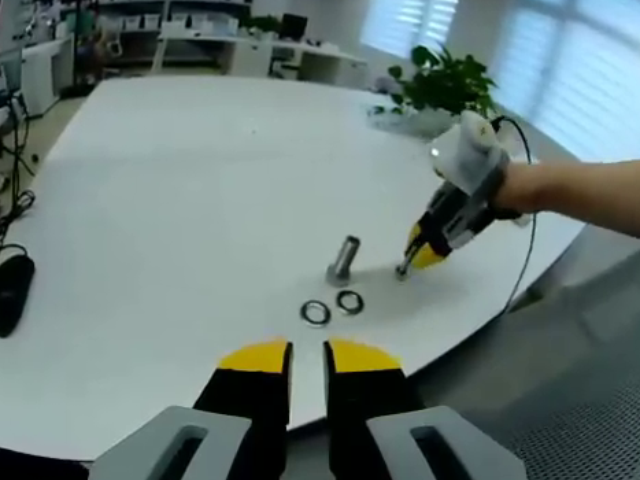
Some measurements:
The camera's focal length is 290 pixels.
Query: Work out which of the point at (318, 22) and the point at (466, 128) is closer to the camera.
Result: In the comparison between the point at (318, 22) and the point at (466, 128), the closer to the camera is the point at (466, 128).
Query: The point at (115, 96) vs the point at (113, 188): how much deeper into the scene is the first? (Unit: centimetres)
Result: The depth offset of the point at (115, 96) relative to the point at (113, 188) is 27.5 centimeters.
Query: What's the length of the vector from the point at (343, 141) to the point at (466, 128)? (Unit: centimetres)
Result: The real-world distance between the point at (343, 141) and the point at (466, 128) is approximately 51.1 centimeters.
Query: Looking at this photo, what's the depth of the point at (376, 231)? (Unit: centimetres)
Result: The point at (376, 231) has a depth from the camera of 47.2 centimeters.
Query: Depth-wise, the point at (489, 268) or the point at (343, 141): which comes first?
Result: Between the point at (343, 141) and the point at (489, 268), the nearer to the camera turns out to be the point at (489, 268).
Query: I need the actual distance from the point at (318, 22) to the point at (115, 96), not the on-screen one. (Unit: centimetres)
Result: The direct distance between the point at (318, 22) and the point at (115, 96) works out to 536.1 centimeters.
